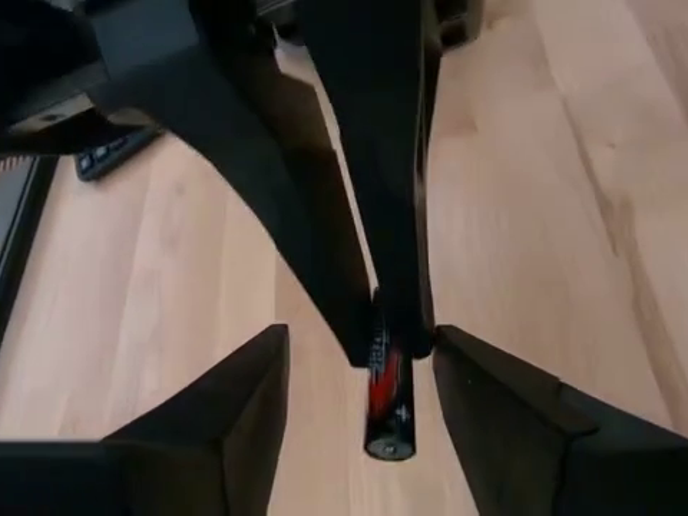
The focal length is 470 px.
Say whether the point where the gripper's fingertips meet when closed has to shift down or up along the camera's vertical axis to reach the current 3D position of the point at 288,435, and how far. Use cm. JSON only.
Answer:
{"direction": "down", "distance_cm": 7.8}

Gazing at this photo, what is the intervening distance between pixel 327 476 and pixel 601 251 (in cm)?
17.4

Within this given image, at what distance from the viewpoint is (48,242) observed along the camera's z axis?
463 millimetres

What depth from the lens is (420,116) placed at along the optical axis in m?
0.088

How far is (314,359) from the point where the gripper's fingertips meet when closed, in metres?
0.164

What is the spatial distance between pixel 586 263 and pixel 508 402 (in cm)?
17.2

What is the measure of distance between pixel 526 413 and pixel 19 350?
1.538ft

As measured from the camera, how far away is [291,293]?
29.5 centimetres

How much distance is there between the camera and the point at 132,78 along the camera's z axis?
0.083m

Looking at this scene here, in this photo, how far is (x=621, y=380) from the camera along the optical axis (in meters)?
0.197

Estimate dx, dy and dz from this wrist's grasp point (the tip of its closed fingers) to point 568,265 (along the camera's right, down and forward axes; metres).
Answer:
(0.102, -0.017, 0.117)

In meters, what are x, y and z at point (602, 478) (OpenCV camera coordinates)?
(0.031, 0.026, 0.056)

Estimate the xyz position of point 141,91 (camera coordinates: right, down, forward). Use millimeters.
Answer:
(-38, -31, 85)

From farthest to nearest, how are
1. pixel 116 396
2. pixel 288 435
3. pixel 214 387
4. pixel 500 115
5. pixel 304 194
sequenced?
pixel 116 396, pixel 500 115, pixel 288 435, pixel 304 194, pixel 214 387

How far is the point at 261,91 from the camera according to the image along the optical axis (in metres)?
0.095

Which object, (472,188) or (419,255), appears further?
(472,188)

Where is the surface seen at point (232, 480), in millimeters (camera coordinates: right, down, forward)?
(-15, 29, 60)

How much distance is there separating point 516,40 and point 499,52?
12 millimetres

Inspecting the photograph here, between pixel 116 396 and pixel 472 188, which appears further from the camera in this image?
pixel 116 396

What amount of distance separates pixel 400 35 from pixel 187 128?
4.3cm

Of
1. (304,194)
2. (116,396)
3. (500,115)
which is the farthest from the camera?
(116,396)

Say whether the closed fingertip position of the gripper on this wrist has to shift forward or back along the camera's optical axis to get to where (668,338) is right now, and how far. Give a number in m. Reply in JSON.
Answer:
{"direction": "forward", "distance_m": 0.087}

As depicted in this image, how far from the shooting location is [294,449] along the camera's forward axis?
0.819 feet

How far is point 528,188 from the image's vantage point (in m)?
0.253

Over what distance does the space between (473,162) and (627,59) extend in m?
0.097

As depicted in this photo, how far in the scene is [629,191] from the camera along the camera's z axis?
22.9 cm

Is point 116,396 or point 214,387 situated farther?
point 116,396
